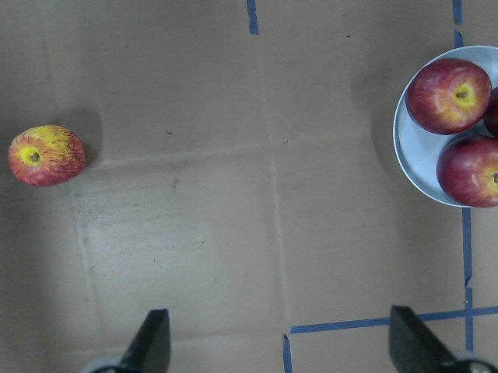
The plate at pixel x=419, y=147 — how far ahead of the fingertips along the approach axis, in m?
0.28 meters
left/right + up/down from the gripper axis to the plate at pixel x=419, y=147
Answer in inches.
Right by 7 inches, then up by 3 inches
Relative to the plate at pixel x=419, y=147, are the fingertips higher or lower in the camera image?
Lower
